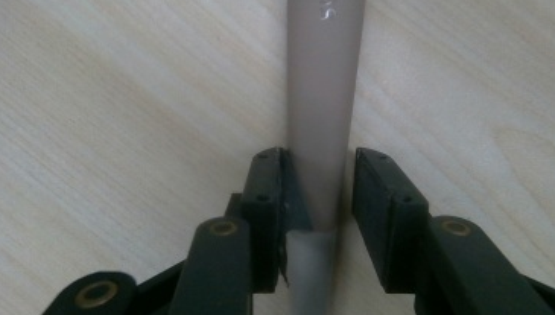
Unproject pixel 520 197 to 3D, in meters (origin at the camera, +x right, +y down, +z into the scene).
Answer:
(0.087, 0.014, 0.115)

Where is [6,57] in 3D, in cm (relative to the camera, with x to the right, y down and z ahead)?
(-9.6, -3.6, 11.9)

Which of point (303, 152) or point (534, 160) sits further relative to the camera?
point (534, 160)

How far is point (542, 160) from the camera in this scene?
11.4cm

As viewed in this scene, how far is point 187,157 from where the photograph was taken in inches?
4.69

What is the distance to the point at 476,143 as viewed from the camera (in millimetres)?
115

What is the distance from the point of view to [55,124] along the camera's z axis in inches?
4.74

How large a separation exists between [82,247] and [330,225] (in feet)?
0.302

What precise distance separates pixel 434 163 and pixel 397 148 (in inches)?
0.56

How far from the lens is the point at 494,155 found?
115 mm

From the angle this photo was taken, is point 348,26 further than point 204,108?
No

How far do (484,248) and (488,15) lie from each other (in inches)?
3.57

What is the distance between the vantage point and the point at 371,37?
114 mm

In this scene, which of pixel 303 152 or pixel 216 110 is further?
pixel 216 110

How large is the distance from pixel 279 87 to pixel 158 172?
0.172 feet

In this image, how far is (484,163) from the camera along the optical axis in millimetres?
115

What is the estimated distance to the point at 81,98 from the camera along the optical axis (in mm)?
119

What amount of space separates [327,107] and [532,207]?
0.089 metres

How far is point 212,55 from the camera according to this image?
0.382 ft

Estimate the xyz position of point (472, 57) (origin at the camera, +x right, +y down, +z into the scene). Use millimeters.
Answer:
(68, -35, 113)
